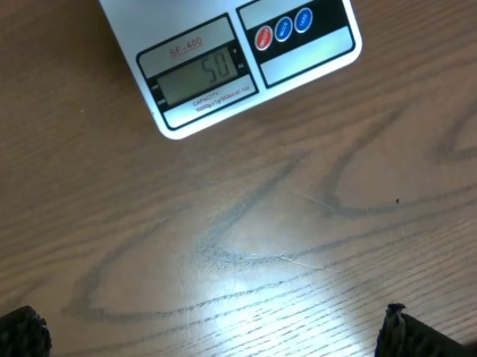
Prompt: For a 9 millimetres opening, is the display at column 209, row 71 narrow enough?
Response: No.

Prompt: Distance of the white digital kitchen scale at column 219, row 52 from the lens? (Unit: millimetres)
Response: 246 millimetres.

